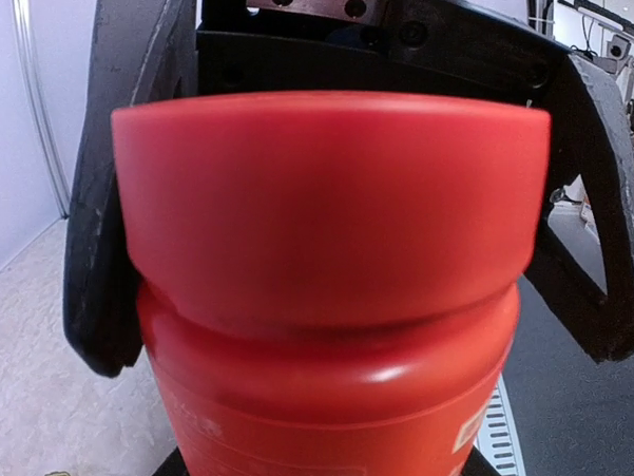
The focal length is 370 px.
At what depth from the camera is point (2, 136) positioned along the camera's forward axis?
0.566 metres

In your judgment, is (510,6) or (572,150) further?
(510,6)

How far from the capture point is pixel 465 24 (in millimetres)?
79

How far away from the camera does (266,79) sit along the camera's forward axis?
0.095 metres

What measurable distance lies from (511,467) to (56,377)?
1.606 ft

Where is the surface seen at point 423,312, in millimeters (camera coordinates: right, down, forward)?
(12, 9, 41)

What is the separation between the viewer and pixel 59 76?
630mm

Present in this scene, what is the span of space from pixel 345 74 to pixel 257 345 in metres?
0.078

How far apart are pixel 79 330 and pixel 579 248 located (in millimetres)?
665

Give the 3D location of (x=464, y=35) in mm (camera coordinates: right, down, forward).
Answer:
(38, -52, 82)

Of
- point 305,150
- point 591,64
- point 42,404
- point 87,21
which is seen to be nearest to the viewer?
point 305,150

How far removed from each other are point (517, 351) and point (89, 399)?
0.472 metres

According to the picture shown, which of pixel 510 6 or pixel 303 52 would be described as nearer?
pixel 303 52

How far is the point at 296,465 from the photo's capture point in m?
0.046

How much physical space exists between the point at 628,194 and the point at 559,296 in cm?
3.1

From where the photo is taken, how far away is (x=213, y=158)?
0.115 ft

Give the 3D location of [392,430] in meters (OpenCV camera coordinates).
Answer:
(0.010, 0.025, 0.043)

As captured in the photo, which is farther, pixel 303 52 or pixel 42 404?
pixel 42 404

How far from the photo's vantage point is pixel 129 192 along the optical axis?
0.043m

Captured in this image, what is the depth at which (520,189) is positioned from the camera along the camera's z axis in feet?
0.133

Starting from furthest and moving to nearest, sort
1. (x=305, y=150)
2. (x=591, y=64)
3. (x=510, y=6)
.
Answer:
(x=510, y=6) → (x=591, y=64) → (x=305, y=150)

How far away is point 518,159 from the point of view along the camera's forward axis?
3.9 cm

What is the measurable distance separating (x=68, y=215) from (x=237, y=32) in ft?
3.015
